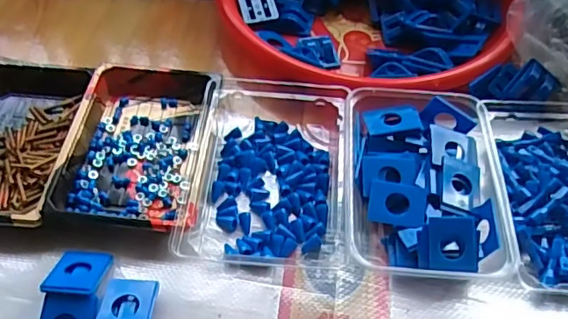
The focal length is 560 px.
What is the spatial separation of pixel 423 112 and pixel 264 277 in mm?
188

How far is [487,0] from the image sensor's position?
56.6cm

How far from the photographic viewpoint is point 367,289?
1.276ft

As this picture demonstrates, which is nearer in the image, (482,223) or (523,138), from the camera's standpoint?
(482,223)

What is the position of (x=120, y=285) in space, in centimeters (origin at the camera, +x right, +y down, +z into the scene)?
(-10.9, 8.4, 37.1)

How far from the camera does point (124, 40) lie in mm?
563

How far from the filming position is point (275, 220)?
41.6 cm

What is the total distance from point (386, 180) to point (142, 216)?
0.185 m

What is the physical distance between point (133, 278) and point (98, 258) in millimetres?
28

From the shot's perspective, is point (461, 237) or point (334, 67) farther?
point (334, 67)

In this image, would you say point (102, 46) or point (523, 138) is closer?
point (523, 138)

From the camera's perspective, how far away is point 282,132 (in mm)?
474

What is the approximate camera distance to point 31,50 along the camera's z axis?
552 millimetres

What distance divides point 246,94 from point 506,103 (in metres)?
0.227

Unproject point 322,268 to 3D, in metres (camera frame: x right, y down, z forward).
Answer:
(0.027, 0.078, 0.398)

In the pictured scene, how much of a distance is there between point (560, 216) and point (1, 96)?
48.0 cm

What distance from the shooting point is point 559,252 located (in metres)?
0.395

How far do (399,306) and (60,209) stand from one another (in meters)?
0.252

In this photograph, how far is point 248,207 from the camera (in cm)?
43.1

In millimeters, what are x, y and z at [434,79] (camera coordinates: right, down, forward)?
(130, -69, 480)

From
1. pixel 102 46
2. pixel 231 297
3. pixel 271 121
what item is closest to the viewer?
pixel 231 297

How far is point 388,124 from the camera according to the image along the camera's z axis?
45.2cm

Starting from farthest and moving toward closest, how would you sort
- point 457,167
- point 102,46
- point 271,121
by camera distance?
point 102,46
point 271,121
point 457,167
